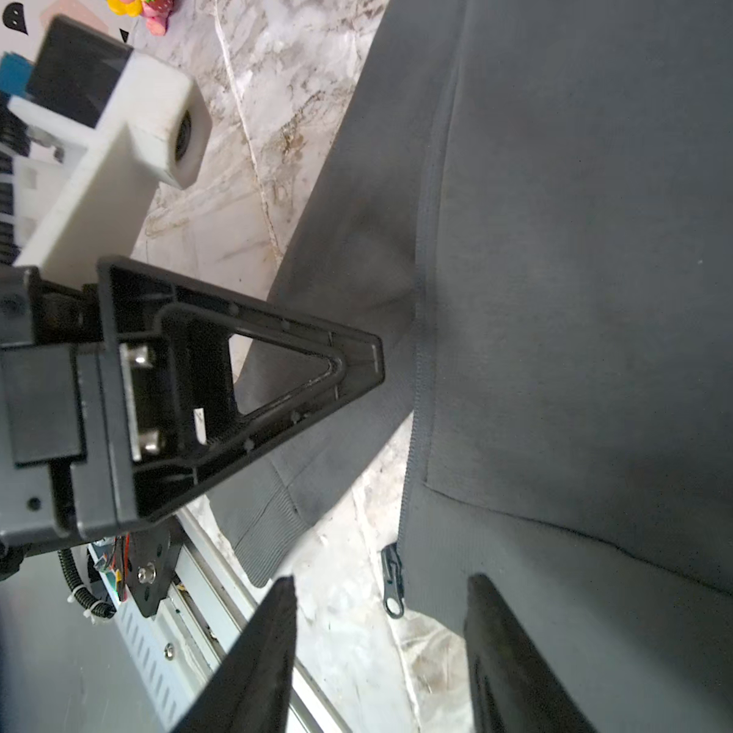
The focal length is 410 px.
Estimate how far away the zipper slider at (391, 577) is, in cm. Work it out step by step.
Actual span ~ 3.2 cm
Edge pixels: (390, 543), (394, 618)
Span in pixels = sqrt((394 - 390)**2 + (618 - 543)**2) = 75 px
Depth = focal length * actual span / span in pixels = 410 * 3.2 / 75 = 17.5 cm
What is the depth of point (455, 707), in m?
0.164
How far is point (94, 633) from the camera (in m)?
0.363
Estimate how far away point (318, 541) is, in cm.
21.6
